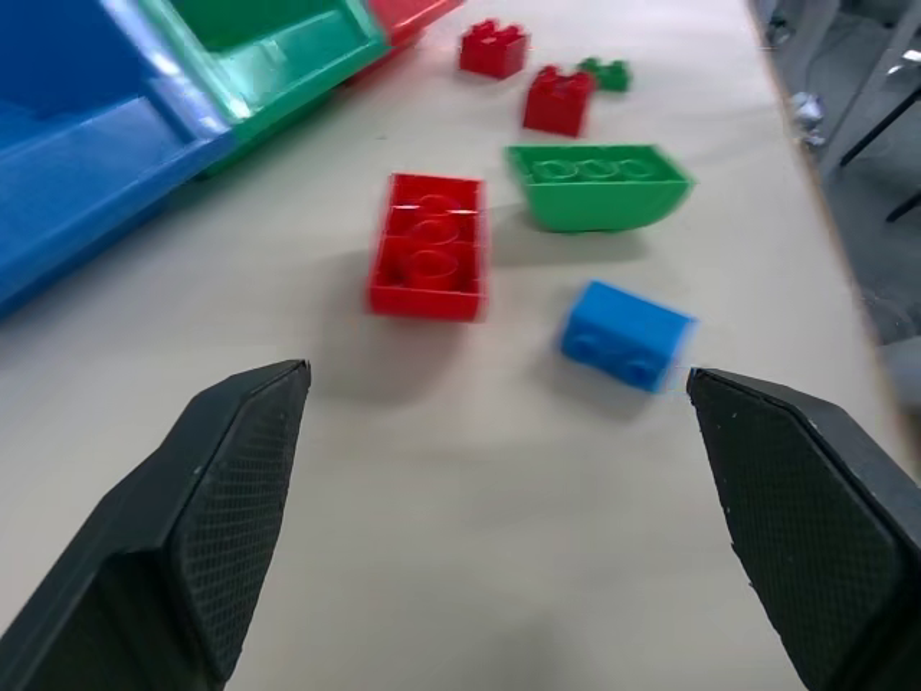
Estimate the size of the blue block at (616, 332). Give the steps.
Real size ≈ 3.0 cm
Endpoints: (570, 313), (675, 357)
Apparent size = sqrt((675 - 570)^2 + (357 - 313)^2) = 114 px
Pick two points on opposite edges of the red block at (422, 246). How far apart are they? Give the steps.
Real size ≈ 3.0 cm
Endpoints: (379, 243), (484, 252)
Apparent size = sqrt((484 - 379)^2 + (252 - 243)^2) = 105 px
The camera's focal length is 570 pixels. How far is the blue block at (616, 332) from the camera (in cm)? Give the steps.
Distance from the camera = focal length * real size / apparent size = 570 * 3.0 / 114 = 15.0 cm
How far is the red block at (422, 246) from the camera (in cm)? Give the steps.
Distance from the camera = focal length * real size / apparent size = 570 * 3.0 / 105 = 16.3 cm
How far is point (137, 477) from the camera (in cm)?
6.3
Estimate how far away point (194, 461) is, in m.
0.065
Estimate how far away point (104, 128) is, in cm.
15.7
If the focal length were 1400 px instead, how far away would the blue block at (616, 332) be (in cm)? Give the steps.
Distance from the camera = focal length * real size / apparent size = 1400 * 3.0 / 114 = 36.8 cm
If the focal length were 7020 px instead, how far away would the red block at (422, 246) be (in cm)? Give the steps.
Distance from the camera = focal length * real size / apparent size = 7020 * 3.0 / 105 = 200.6 cm
